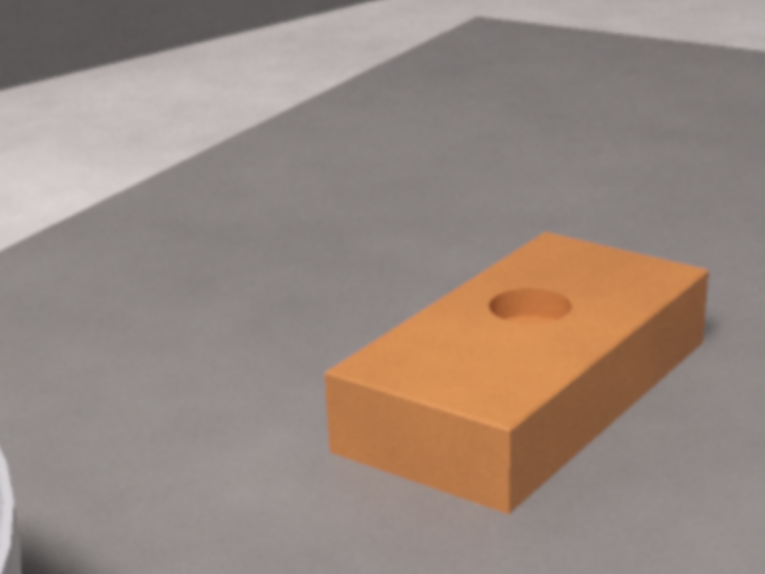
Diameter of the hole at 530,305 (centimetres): 1.8
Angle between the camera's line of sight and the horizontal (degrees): 24
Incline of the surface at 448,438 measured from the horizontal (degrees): 90
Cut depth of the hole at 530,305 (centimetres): 0.7
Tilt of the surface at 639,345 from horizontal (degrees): 90
